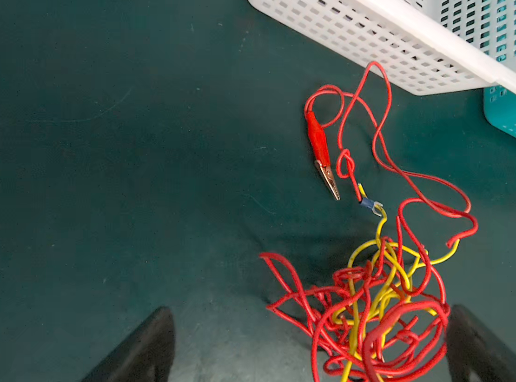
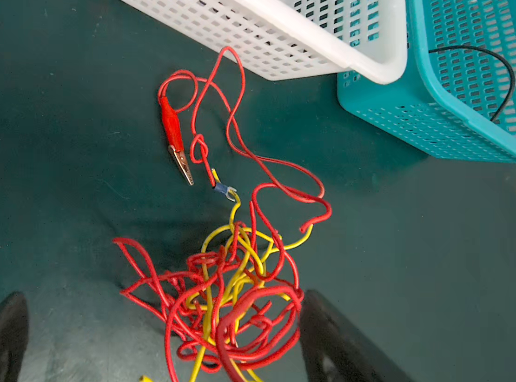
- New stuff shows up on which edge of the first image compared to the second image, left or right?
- Left
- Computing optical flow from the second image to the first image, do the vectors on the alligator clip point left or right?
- Right
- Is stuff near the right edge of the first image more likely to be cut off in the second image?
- No
